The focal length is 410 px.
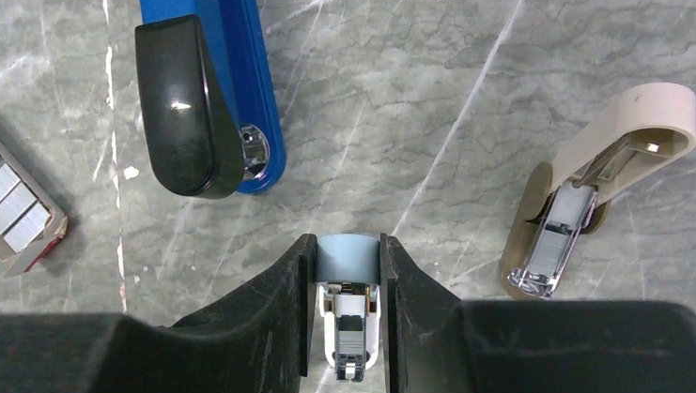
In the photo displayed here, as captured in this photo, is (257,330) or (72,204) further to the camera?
(72,204)

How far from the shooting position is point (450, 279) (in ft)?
0.663

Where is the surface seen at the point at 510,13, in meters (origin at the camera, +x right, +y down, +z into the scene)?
(0.071, -0.080, 0.174)

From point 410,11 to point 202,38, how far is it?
9.1 centimetres

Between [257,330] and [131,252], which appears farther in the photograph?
[131,252]

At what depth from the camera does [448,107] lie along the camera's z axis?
0.186m

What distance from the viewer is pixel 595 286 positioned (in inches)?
7.48

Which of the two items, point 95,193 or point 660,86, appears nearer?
point 660,86

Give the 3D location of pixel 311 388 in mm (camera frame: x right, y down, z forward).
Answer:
(-20, 107, 228)

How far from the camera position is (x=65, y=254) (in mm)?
239

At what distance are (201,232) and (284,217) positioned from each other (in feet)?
0.155

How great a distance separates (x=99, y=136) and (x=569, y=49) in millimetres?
235

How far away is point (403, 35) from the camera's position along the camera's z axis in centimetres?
18.3

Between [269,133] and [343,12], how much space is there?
0.065 meters

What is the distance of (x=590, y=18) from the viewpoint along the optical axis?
0.553 ft

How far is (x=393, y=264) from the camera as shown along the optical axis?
0.109m

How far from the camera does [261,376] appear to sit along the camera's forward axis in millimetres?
67

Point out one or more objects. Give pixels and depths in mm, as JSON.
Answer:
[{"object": "small white mini stapler", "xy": [346, 258], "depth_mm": 132}, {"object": "beige mini stapler", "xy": [600, 178], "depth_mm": 155}]
